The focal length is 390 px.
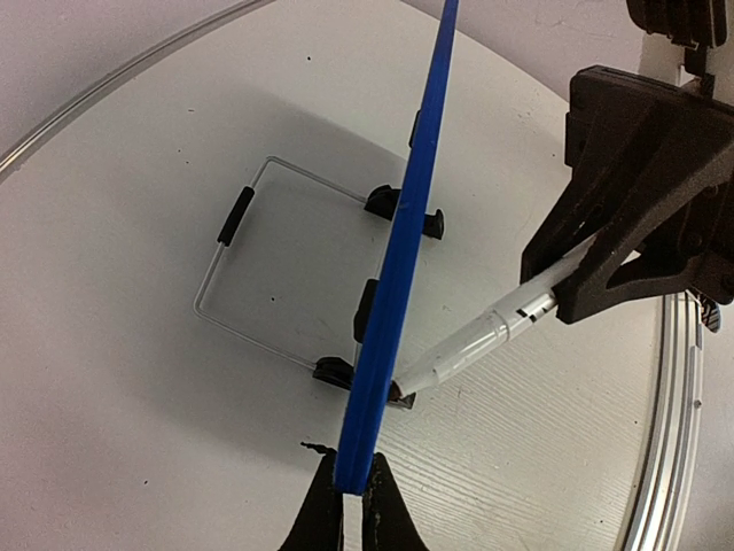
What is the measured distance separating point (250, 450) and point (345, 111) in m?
0.345

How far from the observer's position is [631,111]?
104 mm

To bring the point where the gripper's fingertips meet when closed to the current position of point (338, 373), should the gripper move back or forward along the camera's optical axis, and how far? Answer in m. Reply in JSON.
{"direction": "forward", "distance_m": 0.176}

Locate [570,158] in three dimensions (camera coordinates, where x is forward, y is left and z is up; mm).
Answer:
(154, -97, 49)

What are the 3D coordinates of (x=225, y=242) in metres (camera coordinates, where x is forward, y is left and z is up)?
(0.297, 0.104, 0.020)

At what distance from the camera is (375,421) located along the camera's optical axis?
0.061 meters

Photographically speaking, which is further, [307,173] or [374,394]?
[307,173]

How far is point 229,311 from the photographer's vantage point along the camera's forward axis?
0.913 ft

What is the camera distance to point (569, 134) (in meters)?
0.147

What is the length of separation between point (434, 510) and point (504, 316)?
0.230 metres

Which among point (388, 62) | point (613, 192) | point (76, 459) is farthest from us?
point (388, 62)

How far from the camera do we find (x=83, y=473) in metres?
0.196

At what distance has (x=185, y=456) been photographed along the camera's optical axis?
22.4cm

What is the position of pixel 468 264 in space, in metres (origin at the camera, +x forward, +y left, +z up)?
(0.354, -0.104, 0.003)

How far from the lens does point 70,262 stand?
0.847 feet

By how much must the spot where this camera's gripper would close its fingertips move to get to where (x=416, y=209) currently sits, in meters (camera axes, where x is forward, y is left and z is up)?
(-0.018, -0.011, 0.063)

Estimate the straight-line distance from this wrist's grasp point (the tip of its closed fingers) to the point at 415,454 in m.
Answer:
0.196

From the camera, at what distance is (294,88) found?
40.7 cm

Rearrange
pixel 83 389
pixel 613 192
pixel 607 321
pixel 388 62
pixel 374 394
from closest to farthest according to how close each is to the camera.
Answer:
1. pixel 374 394
2. pixel 613 192
3. pixel 83 389
4. pixel 607 321
5. pixel 388 62

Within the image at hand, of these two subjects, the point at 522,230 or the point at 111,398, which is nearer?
the point at 111,398

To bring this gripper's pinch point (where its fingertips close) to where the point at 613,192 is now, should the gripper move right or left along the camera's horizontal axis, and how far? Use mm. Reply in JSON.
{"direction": "right", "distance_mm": 85}

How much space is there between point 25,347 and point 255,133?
0.932ft

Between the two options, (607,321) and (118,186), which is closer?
(118,186)

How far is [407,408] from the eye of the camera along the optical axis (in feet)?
0.906

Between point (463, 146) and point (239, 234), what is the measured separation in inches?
10.96

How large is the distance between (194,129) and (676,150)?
0.381m

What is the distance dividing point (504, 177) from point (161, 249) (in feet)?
1.208
